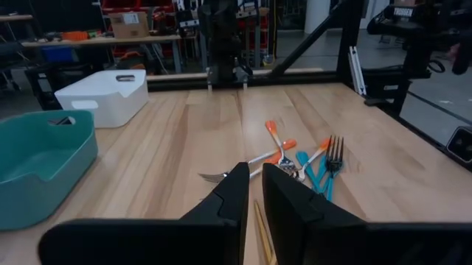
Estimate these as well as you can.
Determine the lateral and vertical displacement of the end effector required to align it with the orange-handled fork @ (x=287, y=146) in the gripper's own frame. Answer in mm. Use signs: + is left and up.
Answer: [-81, -112]
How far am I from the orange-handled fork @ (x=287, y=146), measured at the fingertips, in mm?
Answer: 336
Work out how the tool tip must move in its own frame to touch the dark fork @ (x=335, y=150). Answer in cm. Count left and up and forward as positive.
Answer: [-16.0, -11.3, 28.7]
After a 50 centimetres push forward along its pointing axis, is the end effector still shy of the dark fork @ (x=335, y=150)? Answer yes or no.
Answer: no
